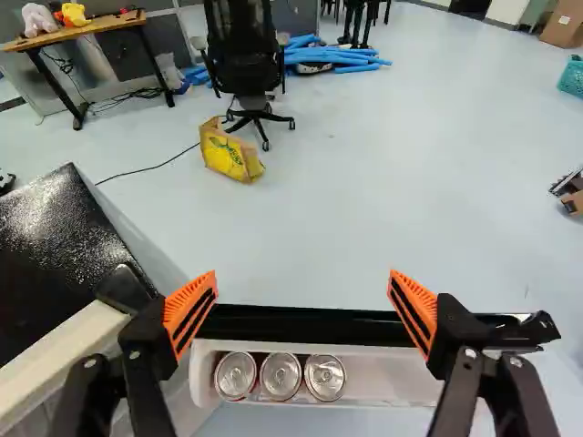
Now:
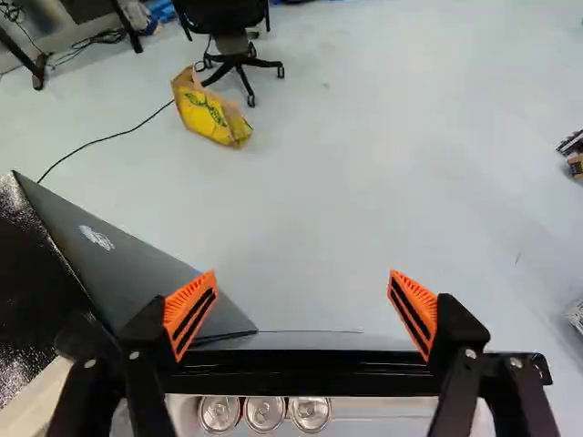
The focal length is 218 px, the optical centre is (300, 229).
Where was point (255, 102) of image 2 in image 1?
[269, 147]
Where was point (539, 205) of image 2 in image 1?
[539, 241]
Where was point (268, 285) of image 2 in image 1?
hidden
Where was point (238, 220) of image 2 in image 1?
[246, 247]
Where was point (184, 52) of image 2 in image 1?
[211, 107]
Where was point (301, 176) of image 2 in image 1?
[309, 209]
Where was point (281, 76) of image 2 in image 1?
[293, 129]
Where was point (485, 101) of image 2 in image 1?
[474, 151]
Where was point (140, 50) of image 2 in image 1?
[173, 105]
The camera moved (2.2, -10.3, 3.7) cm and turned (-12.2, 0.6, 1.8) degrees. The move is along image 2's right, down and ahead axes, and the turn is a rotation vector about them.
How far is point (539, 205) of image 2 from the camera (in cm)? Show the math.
In image 1: (539, 241)
Lens distortion: too large to triangulate
Estimated depth ≈ 121.9 cm
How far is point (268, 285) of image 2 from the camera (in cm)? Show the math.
In image 1: hidden, so can't triangulate
Estimated depth ≈ 106.1 cm
